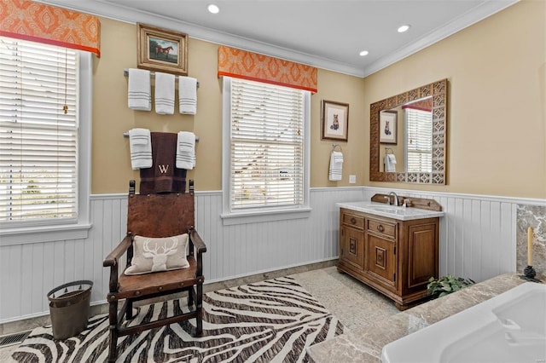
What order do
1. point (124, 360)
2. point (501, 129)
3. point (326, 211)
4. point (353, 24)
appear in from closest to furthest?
point (124, 360) → point (501, 129) → point (353, 24) → point (326, 211)

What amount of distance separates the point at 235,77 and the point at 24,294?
8.96 ft

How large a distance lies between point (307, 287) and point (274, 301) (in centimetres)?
47

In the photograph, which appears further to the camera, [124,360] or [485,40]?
[485,40]

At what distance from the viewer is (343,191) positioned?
134 inches

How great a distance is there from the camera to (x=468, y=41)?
2.26 meters

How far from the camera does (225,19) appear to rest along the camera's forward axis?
2348mm

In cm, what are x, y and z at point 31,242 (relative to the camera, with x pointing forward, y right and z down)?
(194, -198, 50)

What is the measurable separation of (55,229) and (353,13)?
3.30 meters

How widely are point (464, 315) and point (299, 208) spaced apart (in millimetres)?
2014

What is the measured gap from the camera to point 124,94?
7.37 feet

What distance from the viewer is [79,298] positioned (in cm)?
190

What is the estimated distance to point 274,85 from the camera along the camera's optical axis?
289 cm

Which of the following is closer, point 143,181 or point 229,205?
point 143,181

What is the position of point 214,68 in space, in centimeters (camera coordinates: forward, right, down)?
(259, -64, -124)

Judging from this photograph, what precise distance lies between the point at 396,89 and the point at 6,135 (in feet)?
12.9

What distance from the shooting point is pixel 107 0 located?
6.92ft

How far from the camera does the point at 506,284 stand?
66.8 inches

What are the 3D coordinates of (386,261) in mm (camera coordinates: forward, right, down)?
(2400, 1155, 809)

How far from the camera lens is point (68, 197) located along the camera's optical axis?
6.86 feet

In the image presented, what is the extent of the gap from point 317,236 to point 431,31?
2677 millimetres

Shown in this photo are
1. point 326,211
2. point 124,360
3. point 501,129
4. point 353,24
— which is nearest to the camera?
point 124,360
